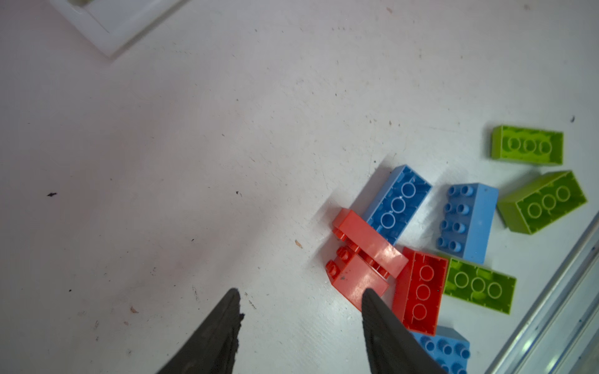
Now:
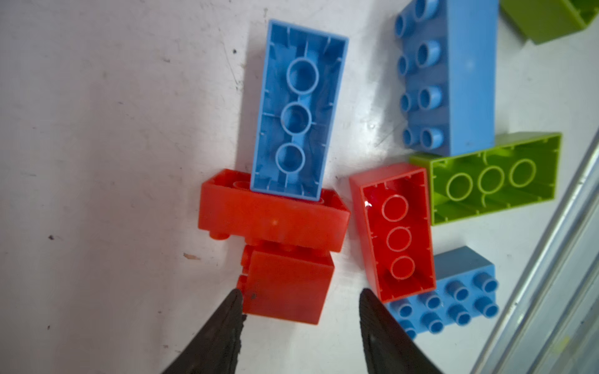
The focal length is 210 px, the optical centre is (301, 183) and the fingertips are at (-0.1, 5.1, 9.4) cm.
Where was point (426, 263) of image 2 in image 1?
[433, 315]
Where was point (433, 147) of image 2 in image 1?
[454, 250]
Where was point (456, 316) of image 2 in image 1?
[441, 365]
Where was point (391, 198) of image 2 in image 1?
[426, 266]
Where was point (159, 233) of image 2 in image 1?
[290, 221]
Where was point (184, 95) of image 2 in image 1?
[343, 166]
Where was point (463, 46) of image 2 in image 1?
[479, 214]
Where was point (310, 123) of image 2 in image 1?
[403, 210]
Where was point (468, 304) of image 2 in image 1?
[449, 363]
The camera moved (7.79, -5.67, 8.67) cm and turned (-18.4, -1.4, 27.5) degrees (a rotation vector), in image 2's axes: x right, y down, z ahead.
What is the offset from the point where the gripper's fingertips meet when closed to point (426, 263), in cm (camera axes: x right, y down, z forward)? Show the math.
Same point in image 1: (433, 315)
Lens distortion: small
Without the rotation = (433, 315) rotated by (18.4, 1.4, -27.5) degrees = (456, 170)
Shift in y = 170 − 263 = -93 px
Pixels from centre = 170 − 183 = -13 px
Depth = (focal length × move down − pixels from centre × move ahead) / shift = (210 × (-5.67) − (-13) × 8.67) / (-93) = (-1190.7 − (-112.71)) / (-93) = -1077.99 / (-93) = 11.6 cm
Right of the camera ≈ 6.9 cm
Down from the camera ≈ 4.2 cm
From the fingertips = (right, down, depth) − fingertips = (6.9, 4.2, 11.6) − (-0.1, 5.1, 9.4) = (7.0, -0.9, 2.2) cm
Would closing now pinch that exact spot? no
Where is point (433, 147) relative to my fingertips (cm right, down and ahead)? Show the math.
Same point in image 1: (454, 250)
Lens distortion: small, but non-square pixels can throw off triangulation
Estimated depth ≈ 9.1 cm
Right of the camera = (x − centre x) × depth / focal length = (433 − 301) × 9.1 / 210 = 5.7 cm
Down from the camera = (y − centre y) × depth / focal length = (147 − 183) × 9.1 / 210 = -1.6 cm
From the fingertips = (right, down, depth) − fingertips = (5.7, -1.6, 9.1) − (-0.1, 5.1, 9.4) = (5.8, -6.7, -0.3) cm
Would closing now pinch that exact spot? no
